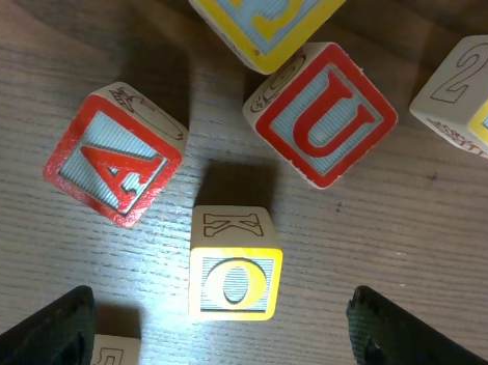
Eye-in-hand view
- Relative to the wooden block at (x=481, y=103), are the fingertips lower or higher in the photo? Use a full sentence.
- The fingertips are lower in the photo.
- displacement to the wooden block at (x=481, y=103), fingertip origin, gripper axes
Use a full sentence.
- The TCP reaches the wooden block at (x=481, y=103) after a tool-frame translation of 7.3 centimeters right, 5.2 centimeters up and 2.3 centimeters forward.
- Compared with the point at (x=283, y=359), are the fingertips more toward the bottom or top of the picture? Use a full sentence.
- The fingertips are closer to the top edge than the point at (x=283, y=359).
